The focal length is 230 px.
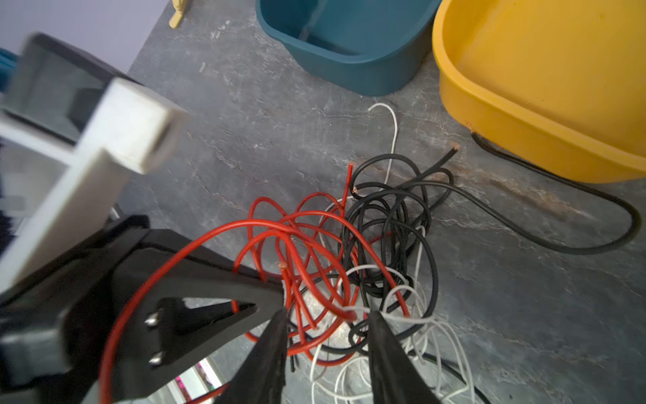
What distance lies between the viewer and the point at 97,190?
0.311ft

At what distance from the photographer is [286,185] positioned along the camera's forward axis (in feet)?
0.790

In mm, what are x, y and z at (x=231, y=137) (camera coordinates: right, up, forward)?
(-118, 66, 280)

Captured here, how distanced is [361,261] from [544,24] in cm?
22.4

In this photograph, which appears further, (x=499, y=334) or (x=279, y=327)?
(x=499, y=334)

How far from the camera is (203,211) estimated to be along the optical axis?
27.7cm

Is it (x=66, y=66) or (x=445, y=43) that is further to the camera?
(x=445, y=43)

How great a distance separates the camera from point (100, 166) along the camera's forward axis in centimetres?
8.9

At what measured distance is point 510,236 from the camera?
0.545 feet

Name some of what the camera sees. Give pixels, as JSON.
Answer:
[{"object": "white strand", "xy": [394, 290]}]

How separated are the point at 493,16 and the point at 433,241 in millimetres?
183

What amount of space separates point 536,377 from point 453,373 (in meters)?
0.050

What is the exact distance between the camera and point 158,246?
120mm

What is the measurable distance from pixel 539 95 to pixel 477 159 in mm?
59

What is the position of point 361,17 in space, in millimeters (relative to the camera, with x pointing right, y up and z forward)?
(37, 175, 239)

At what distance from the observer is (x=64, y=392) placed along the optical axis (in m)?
0.085

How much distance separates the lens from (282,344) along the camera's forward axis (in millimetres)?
84

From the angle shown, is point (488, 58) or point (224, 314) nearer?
point (224, 314)
